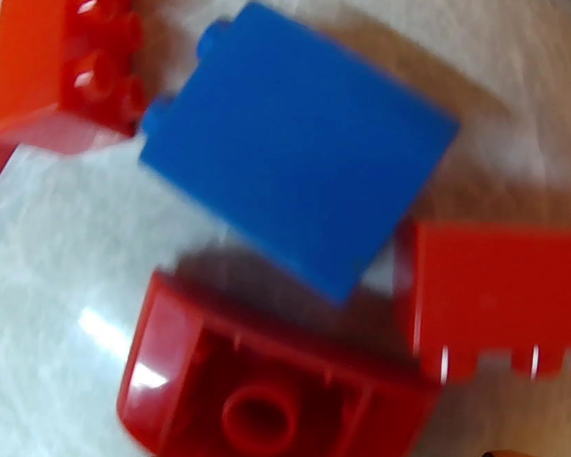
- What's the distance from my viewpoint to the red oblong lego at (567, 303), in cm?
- 6.0 centimeters
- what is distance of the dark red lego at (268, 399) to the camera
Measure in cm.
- 7.7 centimeters
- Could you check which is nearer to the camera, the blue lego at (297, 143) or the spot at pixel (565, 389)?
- the blue lego at (297, 143)
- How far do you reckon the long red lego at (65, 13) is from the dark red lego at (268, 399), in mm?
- 79 millimeters
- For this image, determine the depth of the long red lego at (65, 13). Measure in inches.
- 2.8 inches
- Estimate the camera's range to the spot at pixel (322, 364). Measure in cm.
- 7.4 centimeters
